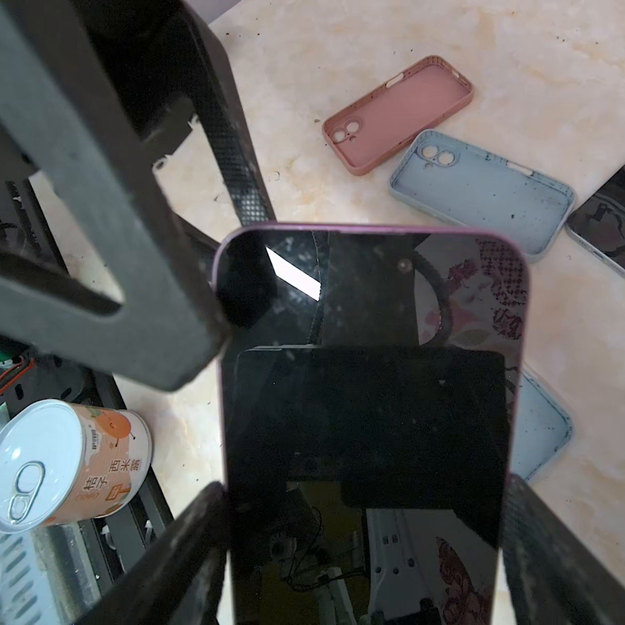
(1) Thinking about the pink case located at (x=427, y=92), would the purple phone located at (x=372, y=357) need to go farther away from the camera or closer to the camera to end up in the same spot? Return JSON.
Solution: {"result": "farther"}
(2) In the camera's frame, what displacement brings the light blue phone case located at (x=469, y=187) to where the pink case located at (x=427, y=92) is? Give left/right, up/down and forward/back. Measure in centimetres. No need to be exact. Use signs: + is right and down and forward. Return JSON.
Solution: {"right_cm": -3, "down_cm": -11, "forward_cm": 5}
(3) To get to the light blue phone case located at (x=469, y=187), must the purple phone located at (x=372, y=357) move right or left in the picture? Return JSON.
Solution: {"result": "right"}
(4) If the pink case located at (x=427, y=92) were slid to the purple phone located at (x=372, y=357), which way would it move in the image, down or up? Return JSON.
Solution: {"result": "down"}
